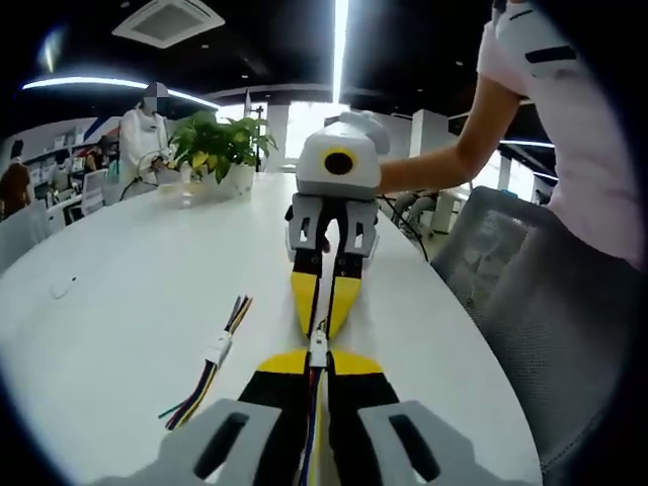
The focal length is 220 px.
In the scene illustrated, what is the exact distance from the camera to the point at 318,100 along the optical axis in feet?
14.436

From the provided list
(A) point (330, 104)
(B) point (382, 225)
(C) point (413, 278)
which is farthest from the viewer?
(A) point (330, 104)

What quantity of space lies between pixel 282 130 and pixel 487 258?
18.082 feet

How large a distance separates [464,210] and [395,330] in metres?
0.259

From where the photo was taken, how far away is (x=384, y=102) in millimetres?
4096

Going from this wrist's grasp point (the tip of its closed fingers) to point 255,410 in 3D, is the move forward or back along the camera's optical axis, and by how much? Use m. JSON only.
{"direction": "back", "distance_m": 0.072}

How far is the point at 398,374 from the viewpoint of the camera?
145 millimetres

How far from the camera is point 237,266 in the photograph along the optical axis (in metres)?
0.280

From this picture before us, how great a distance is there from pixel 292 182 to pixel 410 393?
116.8cm

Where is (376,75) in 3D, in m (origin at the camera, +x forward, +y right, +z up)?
(2.965, 1.036, 3.377)

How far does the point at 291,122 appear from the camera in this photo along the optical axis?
4604 mm

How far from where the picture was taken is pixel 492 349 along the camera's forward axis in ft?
0.549

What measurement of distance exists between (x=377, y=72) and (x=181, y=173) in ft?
13.365

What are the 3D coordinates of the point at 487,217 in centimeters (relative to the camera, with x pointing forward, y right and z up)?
(25.9, 26.0, 5.4)

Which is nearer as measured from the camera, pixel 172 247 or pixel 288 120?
pixel 172 247

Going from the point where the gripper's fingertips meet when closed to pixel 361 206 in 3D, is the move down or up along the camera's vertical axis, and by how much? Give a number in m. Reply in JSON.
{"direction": "up", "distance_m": 0.094}

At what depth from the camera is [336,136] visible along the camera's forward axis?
15.7cm

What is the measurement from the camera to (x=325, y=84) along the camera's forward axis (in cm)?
369.4

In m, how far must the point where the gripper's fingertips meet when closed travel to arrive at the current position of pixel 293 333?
0.067

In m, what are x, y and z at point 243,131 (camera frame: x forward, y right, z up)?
(0.560, -0.246, 0.376)

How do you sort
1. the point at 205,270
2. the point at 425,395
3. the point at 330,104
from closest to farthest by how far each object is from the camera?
the point at 425,395 → the point at 205,270 → the point at 330,104

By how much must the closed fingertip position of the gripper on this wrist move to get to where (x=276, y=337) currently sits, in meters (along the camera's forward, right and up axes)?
(0.051, -0.037, -0.026)

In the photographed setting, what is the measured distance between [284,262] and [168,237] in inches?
10.35

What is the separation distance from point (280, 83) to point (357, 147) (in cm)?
526.4

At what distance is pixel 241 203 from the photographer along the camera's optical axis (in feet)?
2.095

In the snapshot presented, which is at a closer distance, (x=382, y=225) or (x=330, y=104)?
(x=382, y=225)

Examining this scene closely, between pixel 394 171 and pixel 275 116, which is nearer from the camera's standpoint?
pixel 394 171
